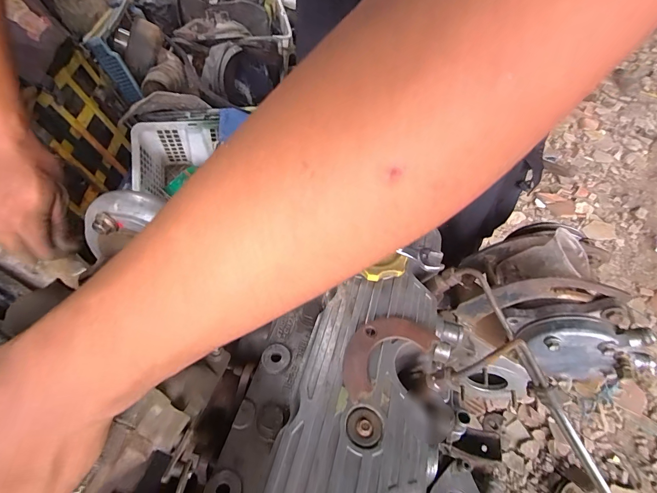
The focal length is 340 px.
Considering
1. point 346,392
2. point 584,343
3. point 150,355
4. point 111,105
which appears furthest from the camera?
point 111,105

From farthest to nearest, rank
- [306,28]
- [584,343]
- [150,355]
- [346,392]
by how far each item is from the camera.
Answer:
[306,28] → [584,343] → [346,392] → [150,355]

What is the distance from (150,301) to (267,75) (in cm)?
116.8

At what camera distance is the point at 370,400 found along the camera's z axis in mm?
246

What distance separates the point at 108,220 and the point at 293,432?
20.6 cm

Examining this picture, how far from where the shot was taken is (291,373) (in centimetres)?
31.9

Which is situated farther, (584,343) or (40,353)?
(584,343)

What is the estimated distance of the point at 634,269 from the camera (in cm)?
107.2

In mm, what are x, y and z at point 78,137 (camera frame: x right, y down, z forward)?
(-594, -260, 803)

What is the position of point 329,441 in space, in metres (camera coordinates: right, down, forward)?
(0.001, 0.132, 0.228)

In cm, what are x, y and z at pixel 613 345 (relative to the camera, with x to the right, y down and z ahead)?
(31.9, 11.1, 37.8)

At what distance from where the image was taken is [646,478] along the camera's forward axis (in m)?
0.74

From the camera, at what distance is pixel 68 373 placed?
0.14m

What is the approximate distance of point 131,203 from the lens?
0.25m

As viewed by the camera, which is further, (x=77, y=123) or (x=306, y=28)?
(x=77, y=123)

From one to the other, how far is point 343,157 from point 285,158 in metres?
0.02

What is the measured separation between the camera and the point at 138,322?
125 millimetres

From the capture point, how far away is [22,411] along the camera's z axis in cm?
14.4

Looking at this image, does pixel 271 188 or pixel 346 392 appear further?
pixel 346 392

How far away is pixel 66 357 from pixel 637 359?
0.54m

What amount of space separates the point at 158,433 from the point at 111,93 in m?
0.98

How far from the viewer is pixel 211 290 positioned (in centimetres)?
11.4

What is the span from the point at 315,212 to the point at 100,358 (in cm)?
10.9
